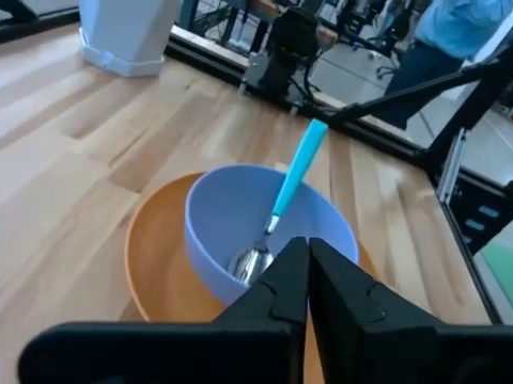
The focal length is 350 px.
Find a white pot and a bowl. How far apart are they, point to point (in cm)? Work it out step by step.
White pot: pixel (125, 28), depth ≈ 51.0 cm
Bowl: pixel (230, 198), depth ≈ 33.0 cm
Offset in the image plane ≈ 31.2 cm
Depth offset = 51.0 - 33.0 = 18.0 cm
Distance = √(offset in the image plane² + depth offset²) = √(31.2² + 18.0²) = 36.0 cm
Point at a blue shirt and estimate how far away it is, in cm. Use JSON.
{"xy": [457, 25], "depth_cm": 165.3}
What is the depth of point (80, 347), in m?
0.034
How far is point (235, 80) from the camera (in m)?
0.688
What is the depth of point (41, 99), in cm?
41.8
